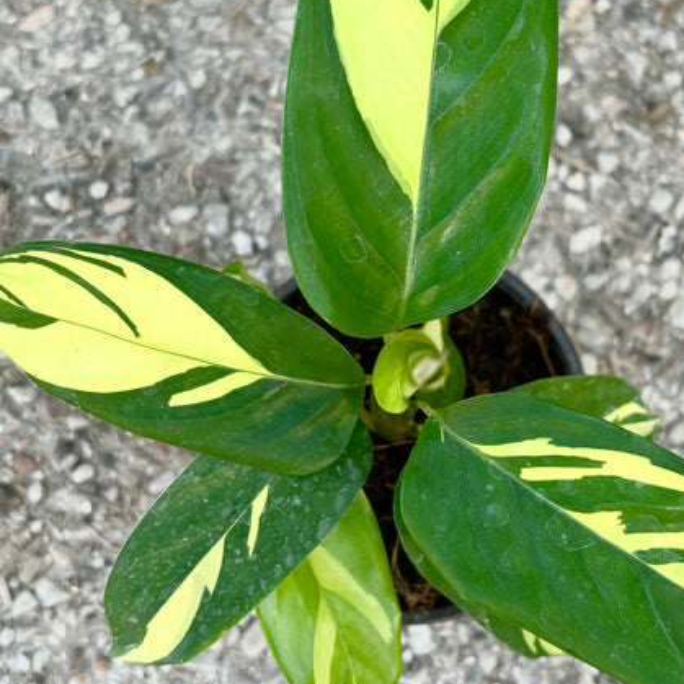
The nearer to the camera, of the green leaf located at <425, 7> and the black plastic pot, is the green leaf.
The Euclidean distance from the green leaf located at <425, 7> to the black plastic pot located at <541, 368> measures 7.9 inches.
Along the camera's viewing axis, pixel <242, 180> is 29.0 inches out.
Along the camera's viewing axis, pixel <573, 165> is 29.1 inches out.
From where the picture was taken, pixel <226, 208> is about 28.8 inches away.
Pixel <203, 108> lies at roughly 29.2 inches from the camera.
